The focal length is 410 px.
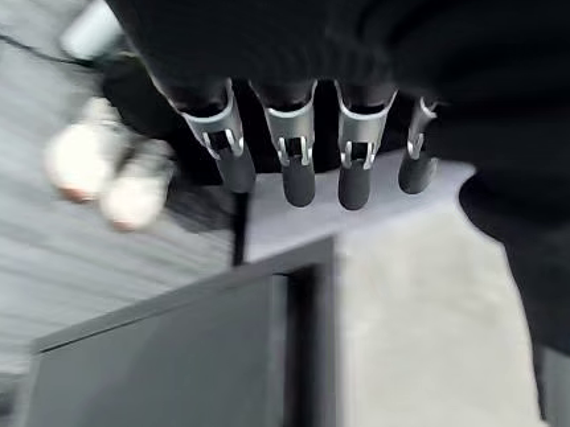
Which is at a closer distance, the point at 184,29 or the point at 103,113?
the point at 184,29

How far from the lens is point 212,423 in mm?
270

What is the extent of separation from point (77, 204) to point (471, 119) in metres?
0.772

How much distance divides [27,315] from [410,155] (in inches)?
25.98

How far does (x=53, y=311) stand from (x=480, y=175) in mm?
720

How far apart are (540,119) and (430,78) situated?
0.017 meters

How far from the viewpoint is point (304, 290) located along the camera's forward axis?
0.274m

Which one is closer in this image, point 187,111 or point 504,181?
point 504,181

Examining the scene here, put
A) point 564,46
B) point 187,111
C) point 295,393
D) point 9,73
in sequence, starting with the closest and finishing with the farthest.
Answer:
point 564,46
point 187,111
point 295,393
point 9,73

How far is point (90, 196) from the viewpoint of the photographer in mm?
724

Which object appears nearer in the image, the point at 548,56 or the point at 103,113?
the point at 548,56

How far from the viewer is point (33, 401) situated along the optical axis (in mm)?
423

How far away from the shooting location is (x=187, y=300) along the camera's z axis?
1.117ft

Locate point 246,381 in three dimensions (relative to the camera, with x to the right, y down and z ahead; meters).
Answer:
(-0.026, 0.110, 0.267)

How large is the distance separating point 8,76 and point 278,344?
0.685m

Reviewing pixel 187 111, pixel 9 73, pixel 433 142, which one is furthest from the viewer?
pixel 9 73

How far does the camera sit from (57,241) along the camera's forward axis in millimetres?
695

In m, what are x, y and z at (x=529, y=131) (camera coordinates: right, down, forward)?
(0.034, -0.011, 0.056)

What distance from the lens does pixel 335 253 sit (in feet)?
0.891

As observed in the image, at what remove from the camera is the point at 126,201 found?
0.755m

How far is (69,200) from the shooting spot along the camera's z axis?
2.394 ft

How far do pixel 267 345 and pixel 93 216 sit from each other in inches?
23.02

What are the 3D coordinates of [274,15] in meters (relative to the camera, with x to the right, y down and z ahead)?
(-0.002, -0.031, 0.070)
